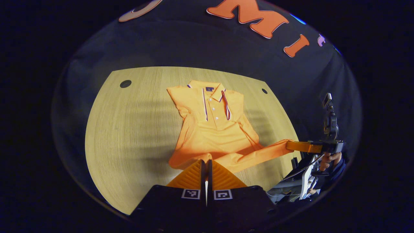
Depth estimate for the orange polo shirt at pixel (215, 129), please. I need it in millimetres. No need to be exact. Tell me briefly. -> Maybe 368 mm.
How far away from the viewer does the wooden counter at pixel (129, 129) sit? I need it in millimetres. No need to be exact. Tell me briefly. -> Looks like 270 mm.
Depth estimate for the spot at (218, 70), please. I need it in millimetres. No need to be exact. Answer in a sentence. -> The depth is 562 mm.
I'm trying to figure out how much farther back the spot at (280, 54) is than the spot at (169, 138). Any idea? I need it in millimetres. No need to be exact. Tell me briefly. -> Just about 77 mm.
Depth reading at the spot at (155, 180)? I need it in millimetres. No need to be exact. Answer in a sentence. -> The depth is 217 mm.
